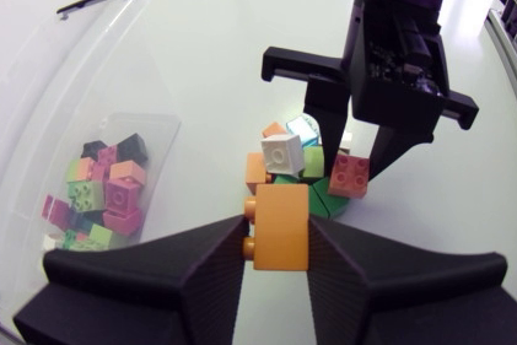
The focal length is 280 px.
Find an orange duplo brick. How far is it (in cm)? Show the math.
Position in the image: (279, 246)
Endpoints: (275, 184), (275, 269)
Apparent size = 269 - 184 = 85 px
True size: about 3.1 cm
Distance from the camera = focal length * true size / apparent size = 280 * 3.1 / 85 = 10.2 cm
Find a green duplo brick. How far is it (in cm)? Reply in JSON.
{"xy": [337, 203], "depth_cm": 23.4}
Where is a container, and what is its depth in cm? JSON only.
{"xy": [82, 93], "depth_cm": 15.5}
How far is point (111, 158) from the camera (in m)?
0.212
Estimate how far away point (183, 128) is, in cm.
33.6
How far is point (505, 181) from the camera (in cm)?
24.4
